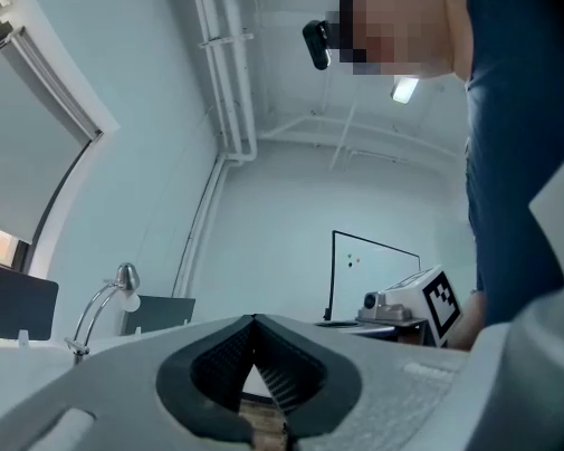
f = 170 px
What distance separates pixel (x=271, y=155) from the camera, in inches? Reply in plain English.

From the lens, pixel (x=271, y=155) is about 95.0 in away.

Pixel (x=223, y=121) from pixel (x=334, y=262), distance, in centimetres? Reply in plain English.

The distance from pixel (x=223, y=121) to pixel (x=334, y=262) is 175.8 cm.

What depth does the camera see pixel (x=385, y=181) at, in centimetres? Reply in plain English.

Looking through the camera, pixel (x=385, y=181) is about 245.5 cm away.

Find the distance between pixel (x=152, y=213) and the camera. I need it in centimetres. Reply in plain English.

The camera is separated from pixel (x=152, y=213) by 92.8 cm.

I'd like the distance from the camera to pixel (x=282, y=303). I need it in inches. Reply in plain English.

The range from the camera to pixel (x=282, y=303) is 62.2 in.

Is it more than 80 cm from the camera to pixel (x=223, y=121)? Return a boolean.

True

